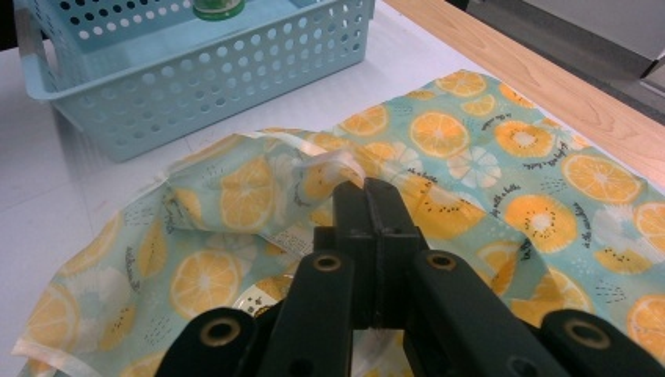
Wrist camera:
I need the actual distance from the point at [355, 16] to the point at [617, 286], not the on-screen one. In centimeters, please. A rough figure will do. ~30 centimetres.
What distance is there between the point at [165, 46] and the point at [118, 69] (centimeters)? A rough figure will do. ~6 centimetres.
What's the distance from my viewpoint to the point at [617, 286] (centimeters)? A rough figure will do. ~22 centimetres.
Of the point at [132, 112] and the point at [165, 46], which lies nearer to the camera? The point at [132, 112].
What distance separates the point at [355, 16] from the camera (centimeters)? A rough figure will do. ~32 centimetres.
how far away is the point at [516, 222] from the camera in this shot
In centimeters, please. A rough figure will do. ~25 centimetres.
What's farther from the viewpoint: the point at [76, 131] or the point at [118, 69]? The point at [118, 69].
